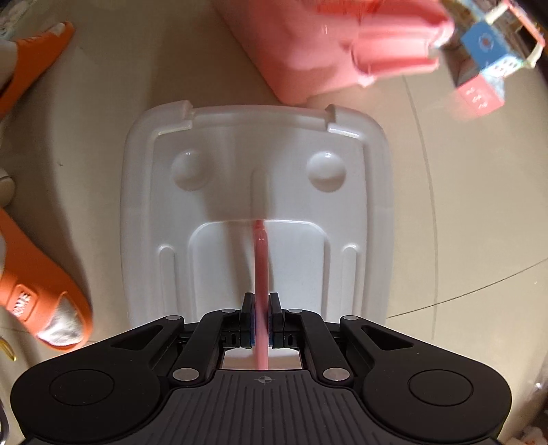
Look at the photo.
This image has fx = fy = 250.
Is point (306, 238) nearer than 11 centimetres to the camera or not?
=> no
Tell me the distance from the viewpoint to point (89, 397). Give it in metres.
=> 0.041 metres
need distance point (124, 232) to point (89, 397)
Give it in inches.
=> 5.2 inches
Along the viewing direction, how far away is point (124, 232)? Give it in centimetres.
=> 15.3 centimetres
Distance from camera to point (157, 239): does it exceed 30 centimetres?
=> no
